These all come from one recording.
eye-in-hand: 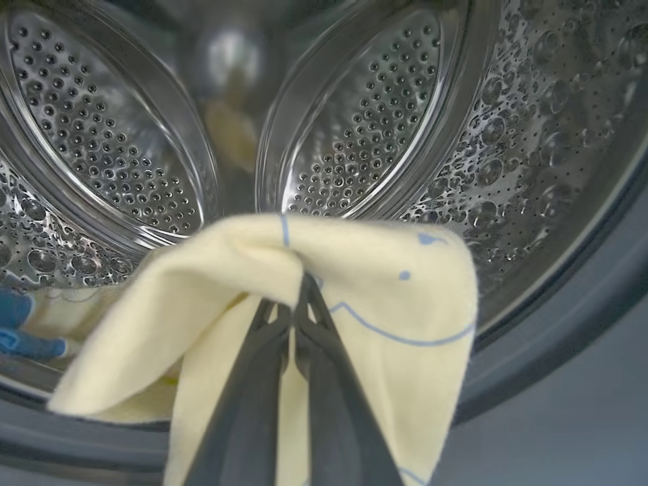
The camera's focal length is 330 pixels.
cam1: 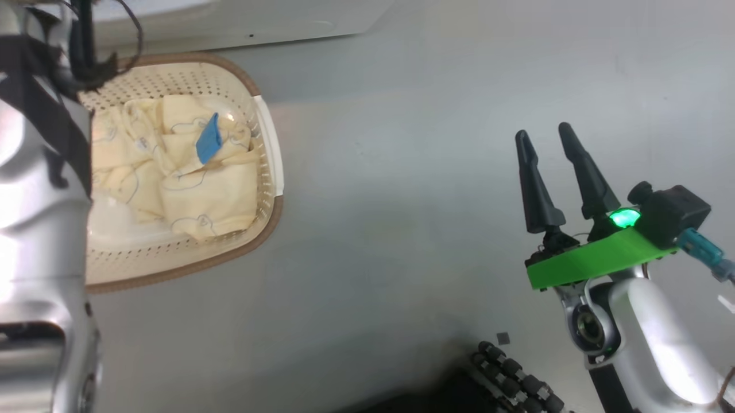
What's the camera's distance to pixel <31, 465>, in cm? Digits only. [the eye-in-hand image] 12.0
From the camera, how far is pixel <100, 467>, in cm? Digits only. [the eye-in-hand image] 13.6
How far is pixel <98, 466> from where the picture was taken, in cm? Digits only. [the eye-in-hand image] 13.5
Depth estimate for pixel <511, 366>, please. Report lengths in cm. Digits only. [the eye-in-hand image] 14.1
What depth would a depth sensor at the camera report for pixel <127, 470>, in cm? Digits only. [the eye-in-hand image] 14.1
